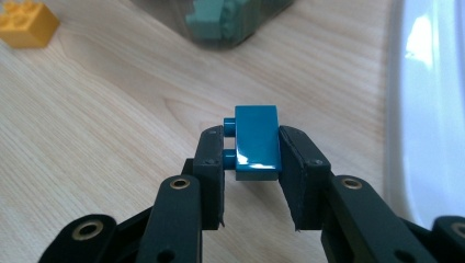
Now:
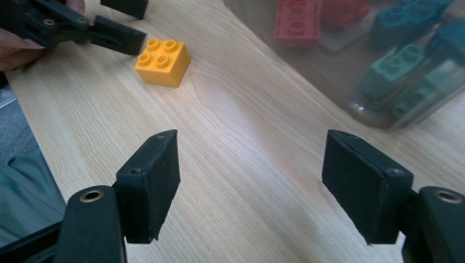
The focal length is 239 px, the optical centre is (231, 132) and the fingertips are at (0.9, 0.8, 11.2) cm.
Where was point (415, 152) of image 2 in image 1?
[245, 63]
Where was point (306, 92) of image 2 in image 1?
[161, 33]
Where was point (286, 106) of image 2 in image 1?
[143, 47]
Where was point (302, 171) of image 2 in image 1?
[151, 94]
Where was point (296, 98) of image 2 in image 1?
[152, 38]
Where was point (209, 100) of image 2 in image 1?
[75, 53]
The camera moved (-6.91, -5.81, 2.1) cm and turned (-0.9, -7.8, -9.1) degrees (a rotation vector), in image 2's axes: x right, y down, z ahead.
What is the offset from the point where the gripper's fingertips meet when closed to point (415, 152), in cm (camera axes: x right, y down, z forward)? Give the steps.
Match in image 1: (245, 63)
Lens distortion: small
Corrected for the turn = (245, 63) rotated by (0.9, 7.8, 9.1) degrees = (290, 63)
Disparity in x = 290 - 415 = -125 px
Pixels from centre = 290 - 231 = 59 px
Depth = (focal length * move right - pixels from centre * move ahead) / disparity = (239 * (-6.91) - 59 * 2.1) / (-125) = (-1651.49 - 123.9) / (-125) = -1775.39 / (-125) = 14.2 cm
Right of the camera ~ 11.1 cm
Down from the camera ~ 1.2 cm
From the fingertips = (right, down, depth) - fingertips = (11.1, 1.2, 14.2) - (0.9, 0.8, 11.2) = (10.2, 0.4, 3.0) cm
Between the fingers? no
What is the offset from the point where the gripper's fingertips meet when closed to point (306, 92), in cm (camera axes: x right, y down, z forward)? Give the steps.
Match in image 1: (161, 33)
Lens distortion: small
Corrected for the turn = (161, 33) rotated by (0.9, 7.8, 9.1) degrees = (211, 24)
Disparity in x = 211 - 306 = -95 px
Pixels from centre = 211 - 231 = -20 px
Depth = (focal length * move right - pixels from centre * move ahead) / disparity = (239 * (-6.91) - (-20) * 2.1) / (-95) = (-1651.49 - (-42)) / (-95) = -1609.49 / (-95) = 16.9 cm
Right of the camera = (x - centre x) * depth / focal length = (306 - 231) * 16.9 / 239 = 5.3 cm
Down from the camera = (y - centre y) * depth / focal length = (92 - 132) * 16.9 / 239 = -2.8 cm
From the fingertips = (right, down, depth) - fingertips = (5.3, -2.8, 16.9) - (0.9, 0.8, 11.2) = (4.4, -3.6, 5.7) cm
Between the fingers? no
